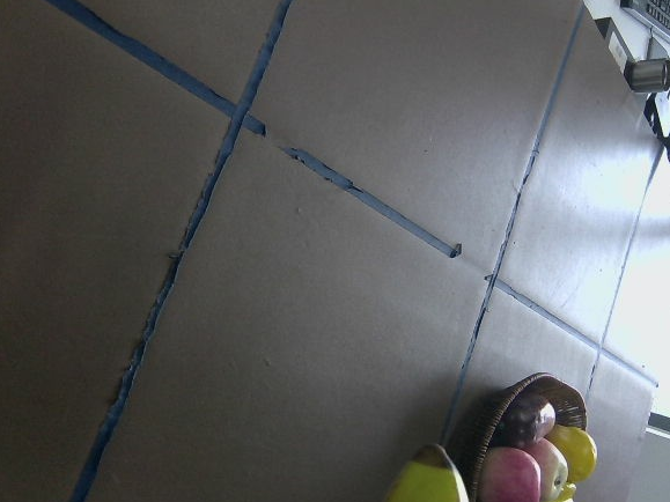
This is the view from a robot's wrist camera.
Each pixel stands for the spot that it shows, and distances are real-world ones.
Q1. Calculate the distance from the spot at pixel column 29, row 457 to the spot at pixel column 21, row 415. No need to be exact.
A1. About 3 centimetres

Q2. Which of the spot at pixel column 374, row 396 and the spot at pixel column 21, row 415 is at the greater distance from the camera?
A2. The spot at pixel column 374, row 396

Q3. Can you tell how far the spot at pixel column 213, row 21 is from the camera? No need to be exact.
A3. About 36 centimetres

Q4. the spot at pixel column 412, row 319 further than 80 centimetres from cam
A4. No

